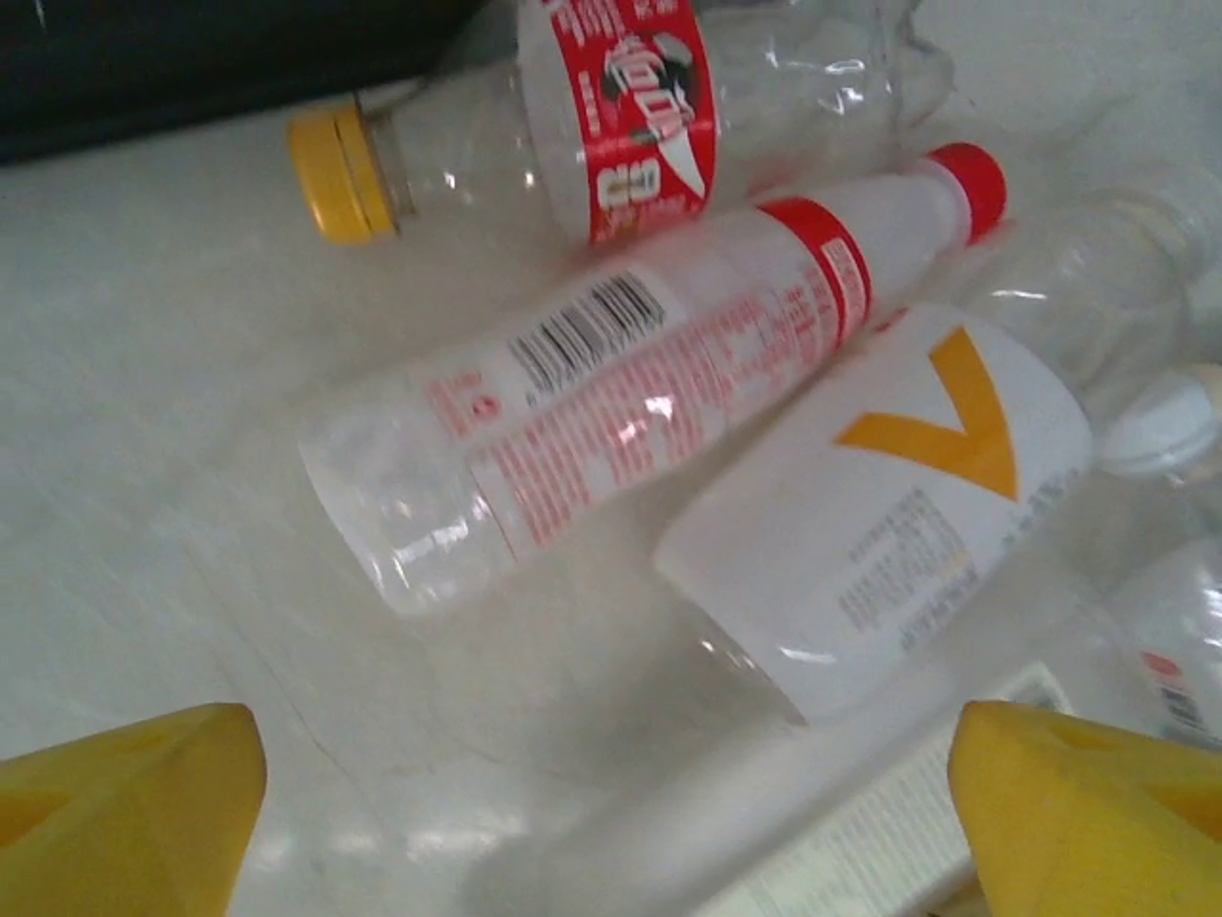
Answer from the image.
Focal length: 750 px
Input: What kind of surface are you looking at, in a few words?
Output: A pale, scuffed, shiny surface
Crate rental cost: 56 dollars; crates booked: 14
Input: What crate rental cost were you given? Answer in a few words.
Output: 56 dollars
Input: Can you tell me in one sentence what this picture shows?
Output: Several clear plastic bottles with various labels and caps lie on their sides on a pale surface, with two yellow gripper fingertips at the bottom corners and a dark object at the top left.
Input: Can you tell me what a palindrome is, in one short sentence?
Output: A palindrome is a word or phrase that reads the same forwards and backwards.
Input: In this picture, how far from the camera is the red-capped bottle at x=631, y=373? Reply in plain English.
Output: The red-capped bottle at x=631, y=373 sits about 170 mm away.
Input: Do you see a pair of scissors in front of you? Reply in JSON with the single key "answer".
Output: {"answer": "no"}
